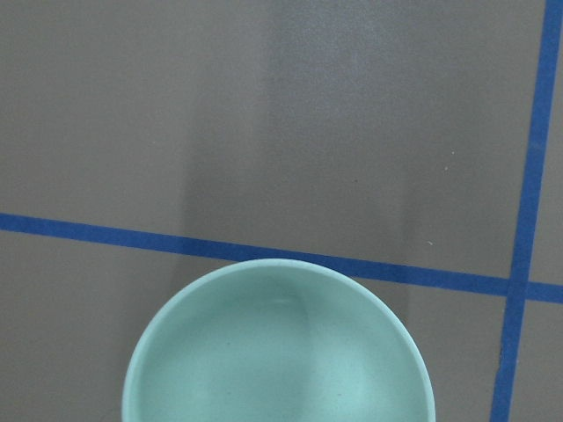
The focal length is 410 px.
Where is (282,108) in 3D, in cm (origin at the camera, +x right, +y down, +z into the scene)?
(0.1, -5.7, 23.1)

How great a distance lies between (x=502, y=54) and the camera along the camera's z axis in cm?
22.2

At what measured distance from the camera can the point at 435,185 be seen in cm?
22.5

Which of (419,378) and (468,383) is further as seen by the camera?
(468,383)

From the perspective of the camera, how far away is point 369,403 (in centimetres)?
21.1

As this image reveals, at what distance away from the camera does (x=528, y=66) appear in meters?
0.221

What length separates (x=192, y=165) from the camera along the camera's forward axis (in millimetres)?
234

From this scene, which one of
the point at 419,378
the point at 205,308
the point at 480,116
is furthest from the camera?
the point at 480,116

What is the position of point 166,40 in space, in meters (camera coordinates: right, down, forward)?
(-0.067, -0.098, 0.235)

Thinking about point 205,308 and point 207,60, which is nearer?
point 205,308

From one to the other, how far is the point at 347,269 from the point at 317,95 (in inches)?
3.93

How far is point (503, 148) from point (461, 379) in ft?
0.426

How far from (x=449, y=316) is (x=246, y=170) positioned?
13.9 centimetres

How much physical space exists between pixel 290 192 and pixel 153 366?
0.113 metres

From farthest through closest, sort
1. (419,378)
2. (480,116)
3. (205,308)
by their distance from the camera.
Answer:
(480,116), (205,308), (419,378)

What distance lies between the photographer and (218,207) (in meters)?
0.233

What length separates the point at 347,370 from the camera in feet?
0.720

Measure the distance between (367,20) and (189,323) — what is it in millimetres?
190

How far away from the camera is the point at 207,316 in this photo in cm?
21.1

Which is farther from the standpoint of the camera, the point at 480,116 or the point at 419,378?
the point at 480,116

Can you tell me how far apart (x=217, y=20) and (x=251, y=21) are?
0.019 m

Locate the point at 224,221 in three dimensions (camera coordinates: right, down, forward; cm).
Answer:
(-3.3, 0.7, 23.3)

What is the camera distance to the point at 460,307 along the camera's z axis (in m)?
0.224
